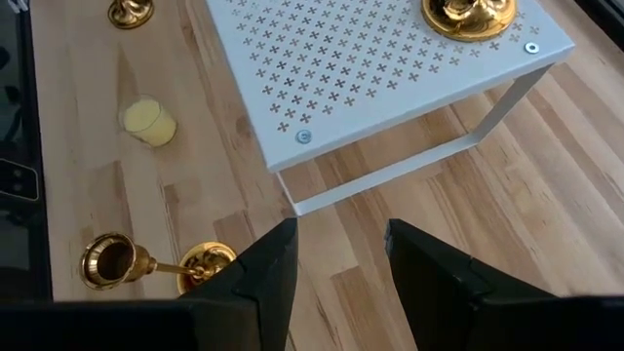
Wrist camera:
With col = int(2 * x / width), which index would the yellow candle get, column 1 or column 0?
Column 0.
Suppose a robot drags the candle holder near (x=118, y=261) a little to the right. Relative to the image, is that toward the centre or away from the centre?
Toward the centre.
